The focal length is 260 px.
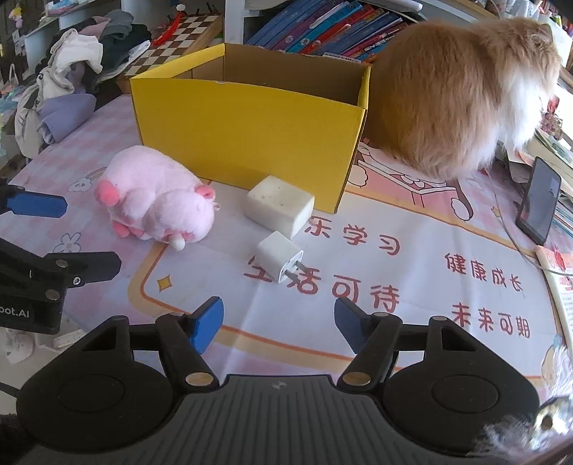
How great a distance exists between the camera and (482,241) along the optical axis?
10.61 inches

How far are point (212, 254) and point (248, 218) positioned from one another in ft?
0.173

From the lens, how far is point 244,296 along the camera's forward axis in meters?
0.205

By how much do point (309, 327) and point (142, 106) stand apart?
272 mm

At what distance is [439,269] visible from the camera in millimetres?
237

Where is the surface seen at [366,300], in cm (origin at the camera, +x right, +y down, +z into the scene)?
(7.5, 5.2, 21.1)

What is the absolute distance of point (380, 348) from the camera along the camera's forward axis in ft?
0.233

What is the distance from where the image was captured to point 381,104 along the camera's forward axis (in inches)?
13.37

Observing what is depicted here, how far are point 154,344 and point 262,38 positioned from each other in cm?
70.9

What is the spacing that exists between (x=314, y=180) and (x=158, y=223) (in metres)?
0.144

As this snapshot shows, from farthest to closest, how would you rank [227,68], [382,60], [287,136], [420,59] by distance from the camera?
1. [227,68]
2. [382,60]
3. [420,59]
4. [287,136]

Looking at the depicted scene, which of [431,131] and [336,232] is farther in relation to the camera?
[431,131]

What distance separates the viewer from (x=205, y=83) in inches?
7.93

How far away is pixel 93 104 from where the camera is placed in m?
0.375

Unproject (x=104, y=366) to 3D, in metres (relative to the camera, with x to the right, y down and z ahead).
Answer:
(-0.045, 0.034, 0.054)

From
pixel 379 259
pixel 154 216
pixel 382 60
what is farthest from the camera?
pixel 382 60

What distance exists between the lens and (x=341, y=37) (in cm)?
48.3

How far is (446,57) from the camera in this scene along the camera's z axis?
25.0cm

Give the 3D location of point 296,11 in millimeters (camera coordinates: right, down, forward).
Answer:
(47, -536, 465)

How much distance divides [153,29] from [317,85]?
708 mm

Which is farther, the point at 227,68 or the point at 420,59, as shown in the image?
the point at 227,68

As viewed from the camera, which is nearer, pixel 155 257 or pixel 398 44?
pixel 155 257

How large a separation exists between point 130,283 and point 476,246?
0.375 meters
